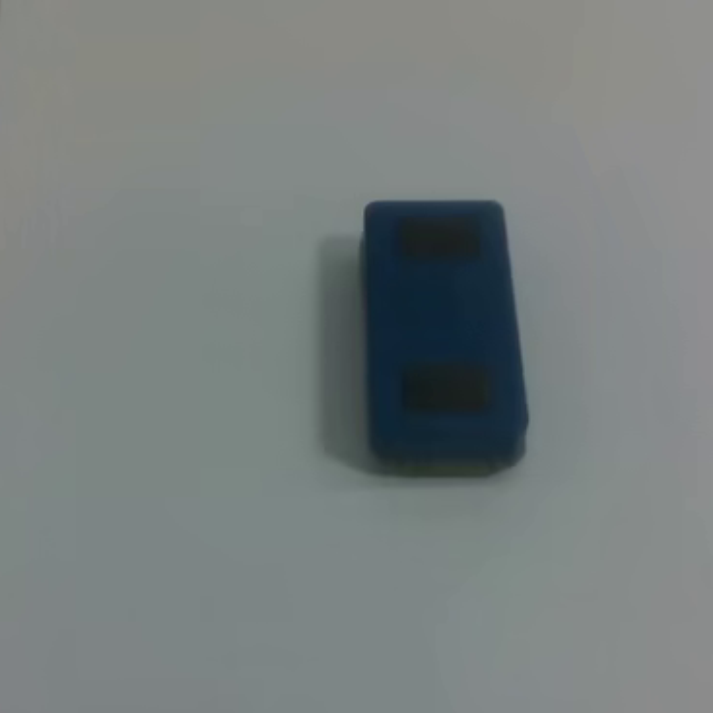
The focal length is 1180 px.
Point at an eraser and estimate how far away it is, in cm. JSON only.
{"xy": [441, 337], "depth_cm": 41.6}
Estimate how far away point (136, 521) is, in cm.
40.1
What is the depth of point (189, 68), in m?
0.500
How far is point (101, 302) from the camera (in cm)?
44.3
